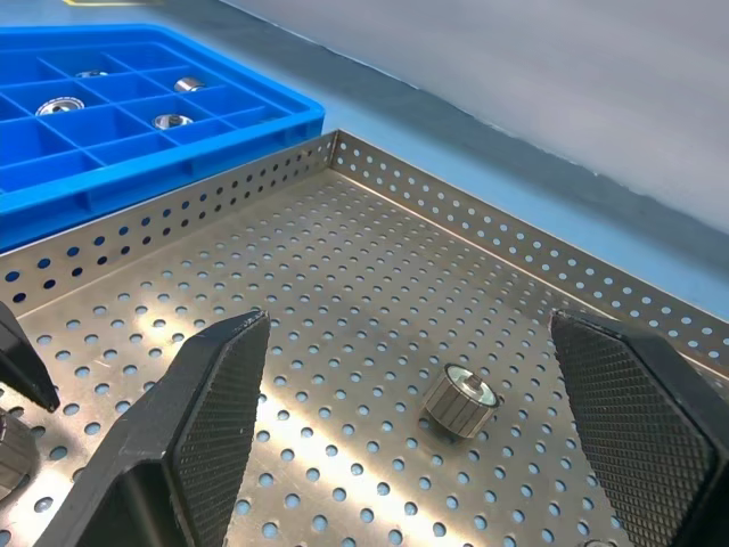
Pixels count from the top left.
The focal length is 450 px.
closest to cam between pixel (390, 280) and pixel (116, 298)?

Pixel (116, 298)

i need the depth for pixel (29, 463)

184 millimetres

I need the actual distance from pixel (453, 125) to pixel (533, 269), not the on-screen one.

319 millimetres

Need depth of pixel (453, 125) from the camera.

638 millimetres

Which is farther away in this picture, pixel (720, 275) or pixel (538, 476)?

Pixel (720, 275)

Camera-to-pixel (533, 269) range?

397 millimetres

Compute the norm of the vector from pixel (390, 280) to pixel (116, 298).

188 millimetres

